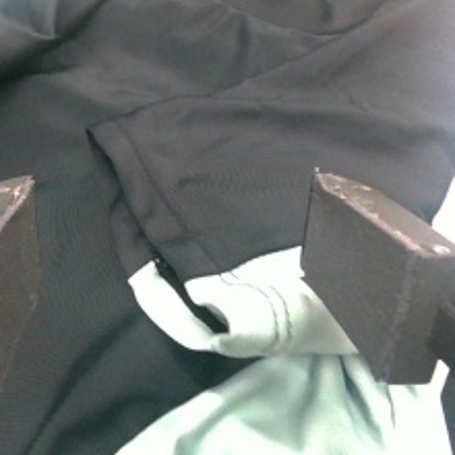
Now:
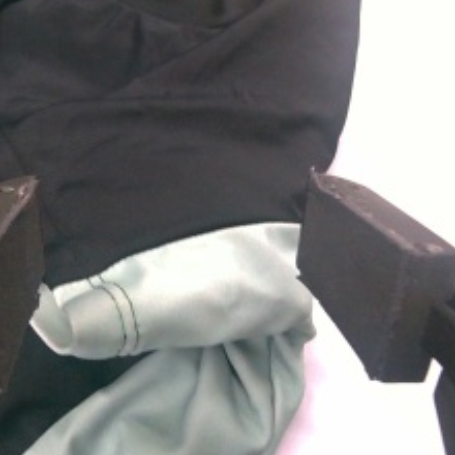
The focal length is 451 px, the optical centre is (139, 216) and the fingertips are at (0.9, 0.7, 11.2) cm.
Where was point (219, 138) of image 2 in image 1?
[339, 144]
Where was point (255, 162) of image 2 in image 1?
[376, 171]
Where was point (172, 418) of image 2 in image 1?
[286, 424]
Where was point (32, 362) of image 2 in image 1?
[140, 356]
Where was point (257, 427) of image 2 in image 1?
[376, 443]
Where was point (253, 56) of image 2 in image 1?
[371, 65]
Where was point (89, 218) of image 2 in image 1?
[211, 214]
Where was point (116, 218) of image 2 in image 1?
[239, 216]
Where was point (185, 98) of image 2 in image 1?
[300, 102]
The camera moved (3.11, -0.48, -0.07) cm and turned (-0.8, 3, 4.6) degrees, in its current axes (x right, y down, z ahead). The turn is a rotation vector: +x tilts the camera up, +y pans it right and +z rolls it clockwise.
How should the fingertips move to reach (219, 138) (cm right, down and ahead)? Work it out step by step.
Match in image 1: (339, 144)
Lens distortion: small
With the camera's turn undone = (339, 144) rotated by (0.8, -3, -4.6) degrees = (305, 125)
Disparity in x = 305 − 219 = 86 px
Pixels from centre = 305 − 139 = 166 px
Depth = (focal length × move right − pixels from centre × move ahead) / disparity = (451 × 3.11 − 166 × (-0.07)) / 86 = (1402.61 − (-11.62)) / 86 = 1414.23 / 86 = 16.4 cm
Right of the camera = (x − centre x) × depth / focal length = (219 − 139) × 16.4 / 451 = 2.9 cm
Down from the camera = (y − centre y) × depth / focal length = (138 − 216) × 16.4 / 451 = -2.8 cm
From the fingertips = (right, down, depth) − fingertips = (2.9, -2.8, 16.4) − (0.9, 0.7, 11.2) = (2.0, -3.5, 5.2) cm
Between the fingers? no
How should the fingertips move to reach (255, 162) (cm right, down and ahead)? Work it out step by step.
Match in image 1: (376, 171)
Lens distortion: small
With the camera's turn undone = (376, 171) rotated by (0.8, -3, -4.6) degrees = (343, 148)
Disparity in x = 343 − 255 = 88 px
Pixels from centre = 343 − 139 = 204 px
Depth = (focal length × move right − pixels from centre × move ahead) / disparity = (451 × 3.11 − 204 × (-0.07)) / 88 = (1402.61 − (-14.28)) / 88 = 1416.89 / 88 = 16.1 cm
Right of the camera = (x − centre x) × depth / focal length = (255 − 139) × 16.1 / 451 = 4.1 cm
Down from the camera = (y − centre y) × depth / focal length = (162 − 216) × 16.1 / 451 = -1.9 cm
From the fingertips = (right, down, depth) − fingertips = (4.1, -1.9, 16.1) − (0.9, 0.7, 11.2) = (3.2, -2.6, 4.9) cm
Between the fingers? no
